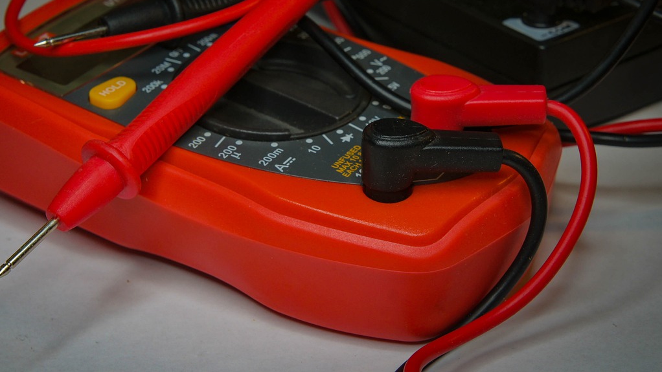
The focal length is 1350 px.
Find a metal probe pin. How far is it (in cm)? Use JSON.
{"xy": [72, 37], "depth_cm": 34.0}
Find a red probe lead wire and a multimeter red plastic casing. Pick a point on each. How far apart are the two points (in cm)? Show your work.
Red probe lead wire: at (550, 262), depth ≈ 29.3 cm
Multimeter red plastic casing: at (264, 207), depth ≈ 30.1 cm
Offset across the image ≈ 6.3 cm
Depth offset = 30.1 - 29.3 = 0.8 cm
Straight-line distance = √(offset across the image² + depth offset²) = √(6.3² + 0.8²) = 6.4 cm
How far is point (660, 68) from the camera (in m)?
0.376
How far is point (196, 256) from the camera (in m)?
0.316
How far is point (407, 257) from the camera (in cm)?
28.7
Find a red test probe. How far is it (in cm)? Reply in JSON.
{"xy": [192, 92], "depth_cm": 31.3}
